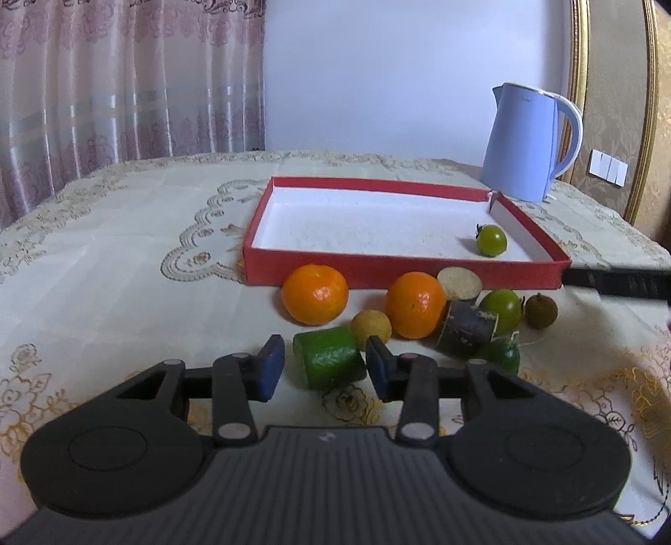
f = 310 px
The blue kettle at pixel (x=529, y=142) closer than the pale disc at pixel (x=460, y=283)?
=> no
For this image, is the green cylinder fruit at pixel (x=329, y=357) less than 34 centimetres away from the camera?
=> yes
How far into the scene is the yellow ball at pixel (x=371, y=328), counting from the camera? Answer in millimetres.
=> 187 millimetres
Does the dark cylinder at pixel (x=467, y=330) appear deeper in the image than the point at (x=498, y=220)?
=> no
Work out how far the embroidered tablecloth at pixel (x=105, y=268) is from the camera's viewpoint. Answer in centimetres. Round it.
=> 25 centimetres
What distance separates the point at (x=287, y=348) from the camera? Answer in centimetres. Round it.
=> 19 centimetres
